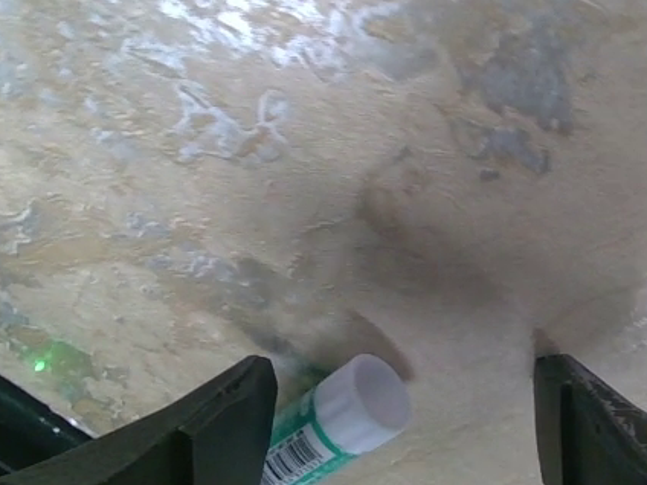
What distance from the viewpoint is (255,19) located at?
0.125 metres

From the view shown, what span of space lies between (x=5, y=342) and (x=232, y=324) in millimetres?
63

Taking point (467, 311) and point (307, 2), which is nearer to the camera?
point (307, 2)

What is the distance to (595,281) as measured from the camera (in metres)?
0.130

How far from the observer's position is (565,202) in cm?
12.4

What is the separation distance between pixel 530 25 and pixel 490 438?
9.9 centimetres

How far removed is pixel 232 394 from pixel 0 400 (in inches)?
3.82

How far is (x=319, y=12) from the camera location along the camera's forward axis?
0.399 feet

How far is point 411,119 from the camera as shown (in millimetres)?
126

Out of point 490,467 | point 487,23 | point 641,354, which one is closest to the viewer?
point 487,23

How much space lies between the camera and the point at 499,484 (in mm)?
164

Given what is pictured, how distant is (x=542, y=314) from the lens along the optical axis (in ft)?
0.451

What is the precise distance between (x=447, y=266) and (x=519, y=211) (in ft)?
0.065

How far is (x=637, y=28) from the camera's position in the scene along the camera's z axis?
0.106 metres

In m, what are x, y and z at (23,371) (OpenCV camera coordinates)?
(-0.077, 0.034, 0.187)

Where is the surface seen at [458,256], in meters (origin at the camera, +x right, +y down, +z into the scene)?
(0.029, 0.003, 0.137)

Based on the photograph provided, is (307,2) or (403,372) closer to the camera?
(307,2)

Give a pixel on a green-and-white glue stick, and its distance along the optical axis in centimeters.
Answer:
(331, 430), 14.7 centimeters
